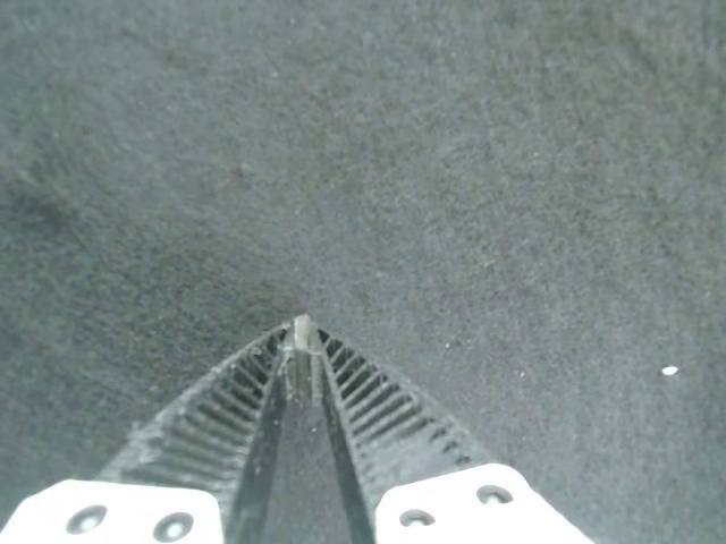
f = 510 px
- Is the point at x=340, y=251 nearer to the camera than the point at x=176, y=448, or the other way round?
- the point at x=176, y=448
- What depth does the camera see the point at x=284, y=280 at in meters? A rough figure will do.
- 0.13 m
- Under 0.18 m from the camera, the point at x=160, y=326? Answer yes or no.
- yes
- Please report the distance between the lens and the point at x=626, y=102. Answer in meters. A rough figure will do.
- 0.13 m
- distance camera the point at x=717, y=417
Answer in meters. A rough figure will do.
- 0.13 m
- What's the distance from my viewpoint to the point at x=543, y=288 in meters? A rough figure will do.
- 0.13 m
